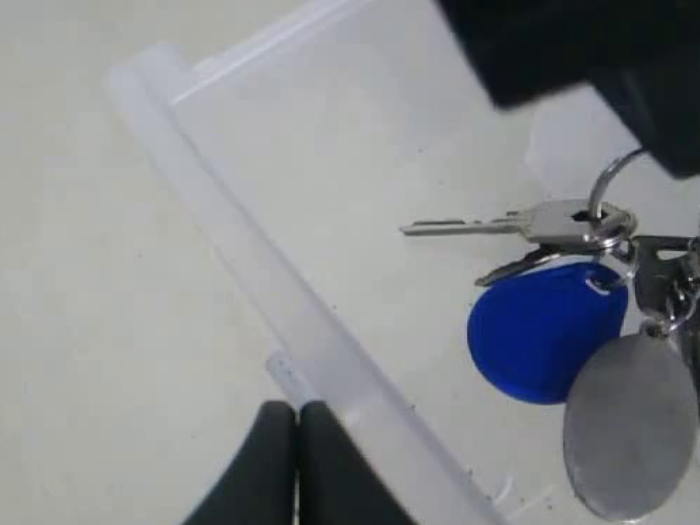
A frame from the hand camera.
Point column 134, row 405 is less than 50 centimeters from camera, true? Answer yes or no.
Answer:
Yes.
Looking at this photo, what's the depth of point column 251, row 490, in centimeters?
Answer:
Approx. 8.5 centimeters.
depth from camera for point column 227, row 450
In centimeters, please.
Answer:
Approx. 29.8 centimeters.
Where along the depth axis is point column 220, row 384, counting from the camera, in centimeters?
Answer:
Approx. 31.8 centimeters.
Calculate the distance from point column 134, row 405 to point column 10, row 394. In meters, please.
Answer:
Approx. 0.059 meters.
